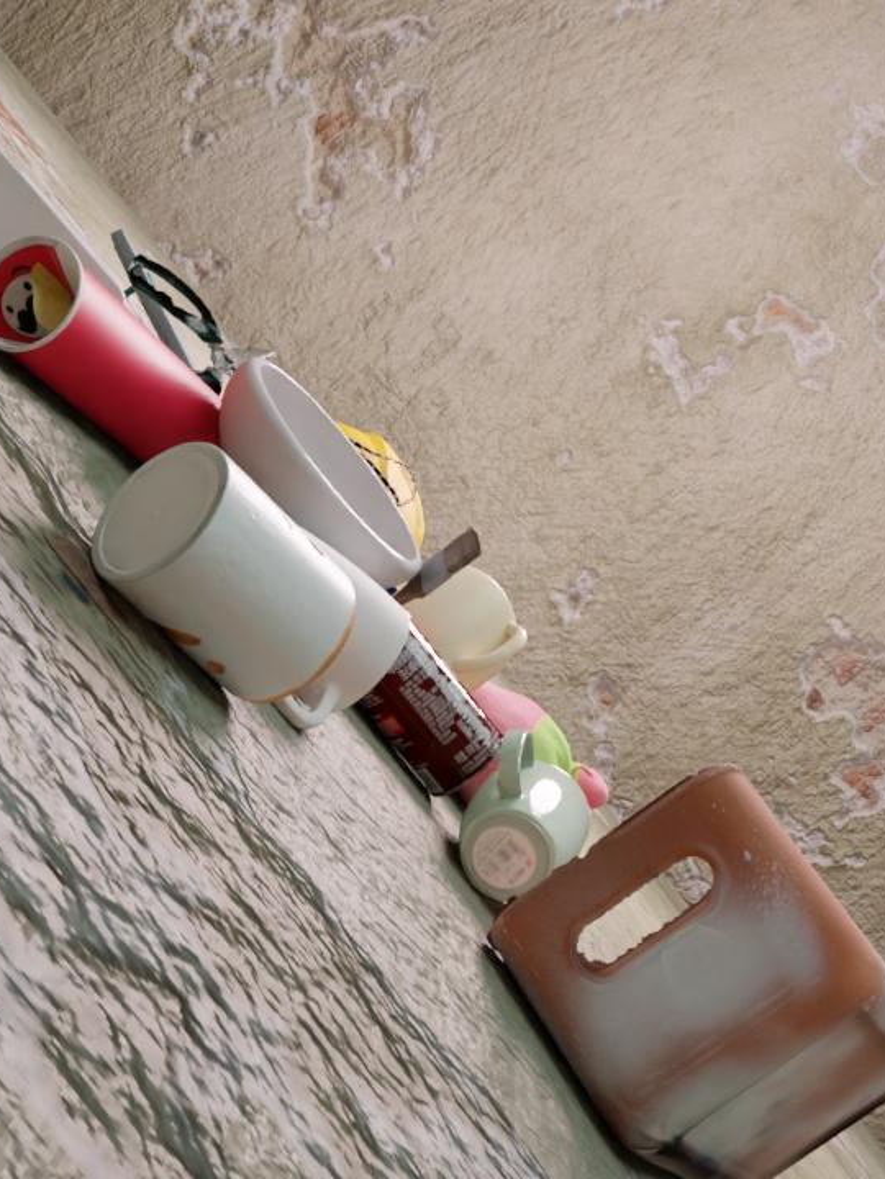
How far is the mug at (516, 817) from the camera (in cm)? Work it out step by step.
Endpoints: (467, 879), (577, 781)
True size ≈ 9.9 cm
Size in the image = √((577 - 467)² + (879 - 781)²) = 147 px
Focal length ≈ 1500 px
Distance from the camera = focal length · true size / size in the image = 1500 · 9.9 / 147 = 101.0 cm
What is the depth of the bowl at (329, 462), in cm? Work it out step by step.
Endpoints: (227, 381), (418, 571)
True size ≈ 17.5 cm
Size in the image = √((418 - 227)² + (571 - 381)²) = 269 px
Distance from the camera = focal length · true size / size in the image = 1500 · 17.5 / 269 = 97.6 cm
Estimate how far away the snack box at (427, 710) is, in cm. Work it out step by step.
Endpoints: (392, 665), (481, 774)
True size ≈ 10.2 cm
Size in the image = √((481 - 392)² + (774 - 665)²) = 141 px
Distance from the camera = focal length · true size / size in the image = 1500 · 10.2 / 141 = 108.5 cm
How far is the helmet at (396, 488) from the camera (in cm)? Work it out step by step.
Endpoints: (338, 421), (421, 548)
True size ≈ 14.8 cm
Size in the image = √((421 - 338)² + (548 - 421)²) = 152 px
Distance from the camera = focal length · true size / size in the image = 1500 · 14.8 / 152 = 146.1 cm
